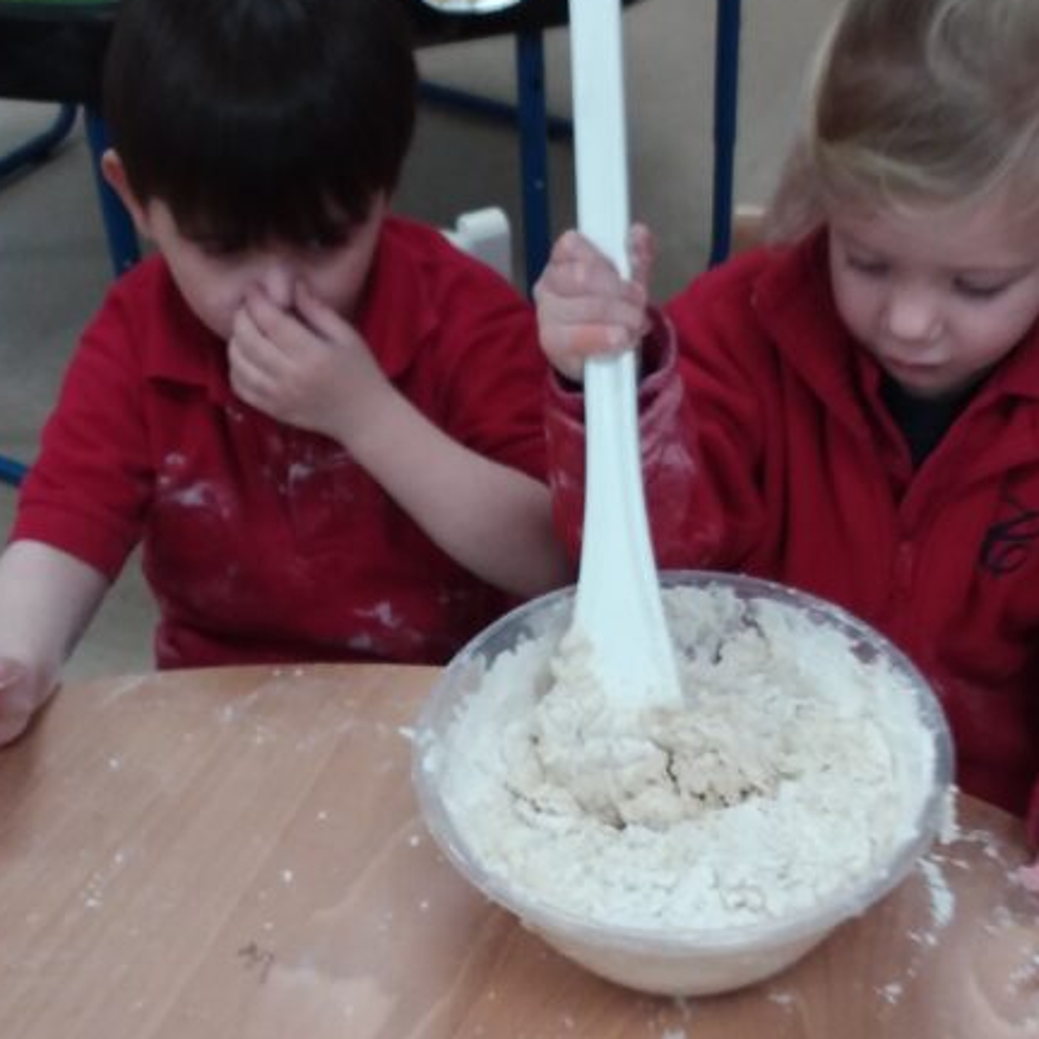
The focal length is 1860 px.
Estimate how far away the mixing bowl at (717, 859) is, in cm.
74.1
